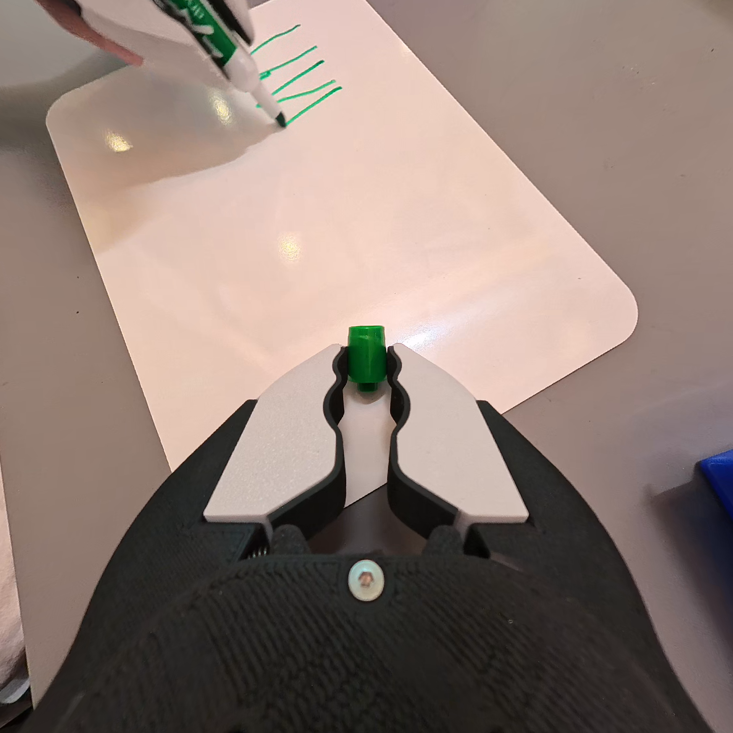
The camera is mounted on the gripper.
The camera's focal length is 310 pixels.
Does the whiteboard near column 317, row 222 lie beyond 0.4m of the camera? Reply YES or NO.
NO.
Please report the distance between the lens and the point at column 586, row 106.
0.181m.
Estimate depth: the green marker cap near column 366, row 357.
0.129m.
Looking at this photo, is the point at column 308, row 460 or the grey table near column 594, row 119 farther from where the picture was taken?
The grey table near column 594, row 119.
